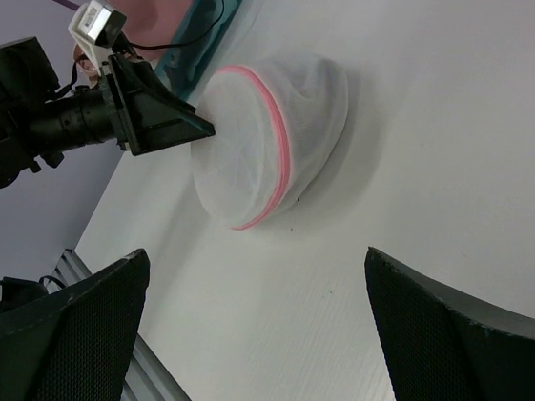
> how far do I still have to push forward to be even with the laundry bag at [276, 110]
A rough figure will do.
Something like 0.18 meters.
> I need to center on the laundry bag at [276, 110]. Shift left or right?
Right, I think.
